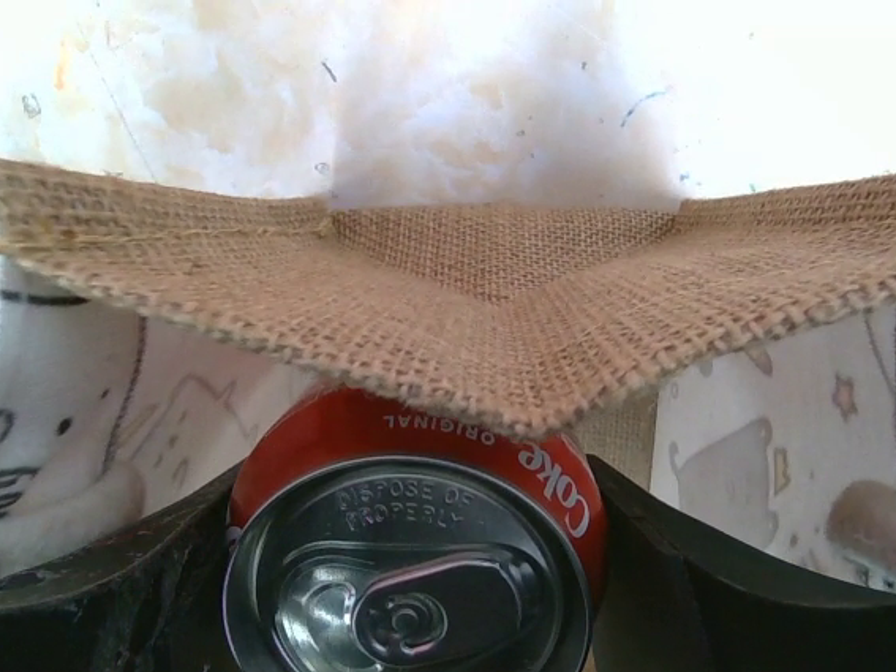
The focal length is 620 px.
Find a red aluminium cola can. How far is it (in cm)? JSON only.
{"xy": [416, 581], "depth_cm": 9.2}
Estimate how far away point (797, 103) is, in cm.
20.0
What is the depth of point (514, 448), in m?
0.10
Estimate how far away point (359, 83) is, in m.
0.21
